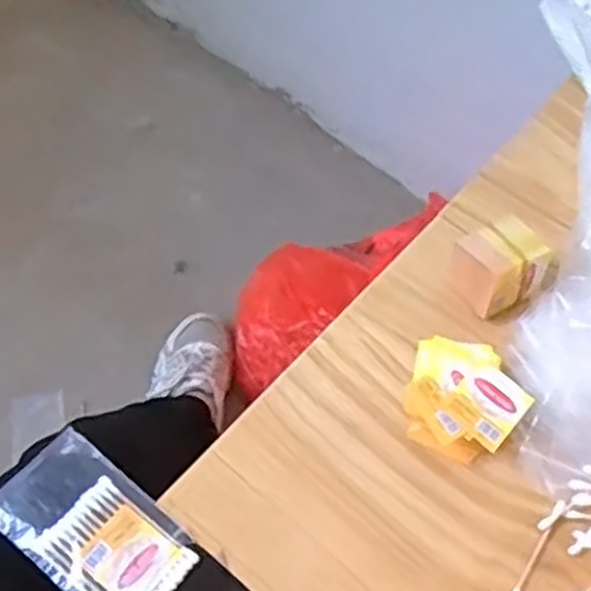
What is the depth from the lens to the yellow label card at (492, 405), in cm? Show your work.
Edges: (459, 381), (515, 427)
Real size parallel to the image plane: about 4.2 cm
Apparent size = sqrt((515 - 459)^2 + (427 - 381)^2) = 72 px
Focal length: about 810 px
Depth = focal length * real size / apparent size = 810 * 4.2 / 72 = 47.2 cm
